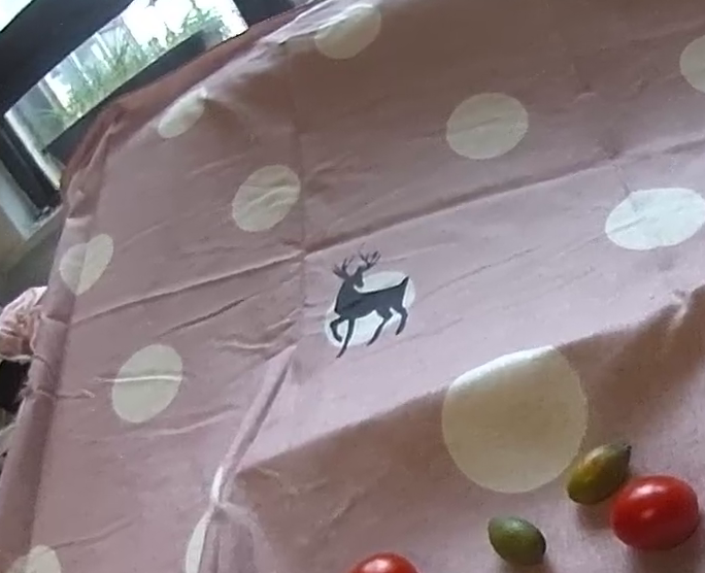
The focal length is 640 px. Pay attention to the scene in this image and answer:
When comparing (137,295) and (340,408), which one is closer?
(340,408)

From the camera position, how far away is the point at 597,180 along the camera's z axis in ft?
1.356

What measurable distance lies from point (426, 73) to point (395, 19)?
0.236 feet

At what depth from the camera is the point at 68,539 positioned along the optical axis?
0.402 meters

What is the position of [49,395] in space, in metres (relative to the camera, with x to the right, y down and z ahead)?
(-0.264, 0.075, 0.501)

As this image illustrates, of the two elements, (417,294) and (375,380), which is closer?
(375,380)

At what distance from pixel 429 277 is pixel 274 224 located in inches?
6.66

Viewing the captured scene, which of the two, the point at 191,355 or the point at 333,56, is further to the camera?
the point at 333,56

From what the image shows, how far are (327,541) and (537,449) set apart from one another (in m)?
0.105

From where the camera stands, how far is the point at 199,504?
36.9 cm

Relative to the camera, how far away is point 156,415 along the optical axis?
1.495 ft

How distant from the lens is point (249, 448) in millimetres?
349

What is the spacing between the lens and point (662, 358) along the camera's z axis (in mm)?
239

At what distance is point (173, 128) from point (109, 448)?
34.1 centimetres

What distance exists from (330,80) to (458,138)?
0.477 ft

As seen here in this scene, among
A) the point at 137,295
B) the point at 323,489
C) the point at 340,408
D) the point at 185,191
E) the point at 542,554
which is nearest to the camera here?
the point at 542,554

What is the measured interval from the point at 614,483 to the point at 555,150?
29.4cm

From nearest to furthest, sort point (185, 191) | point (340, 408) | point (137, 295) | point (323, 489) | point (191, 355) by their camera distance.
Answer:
point (323, 489)
point (340, 408)
point (191, 355)
point (137, 295)
point (185, 191)

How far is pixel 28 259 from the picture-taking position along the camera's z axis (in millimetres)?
1240

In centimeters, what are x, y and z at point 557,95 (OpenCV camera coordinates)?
(15.1, -15.8, 47.4)

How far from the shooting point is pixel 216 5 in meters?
1.162

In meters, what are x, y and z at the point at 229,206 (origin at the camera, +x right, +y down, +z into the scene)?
(-0.111, -0.074, 0.560)

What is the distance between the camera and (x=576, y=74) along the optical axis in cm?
47.3
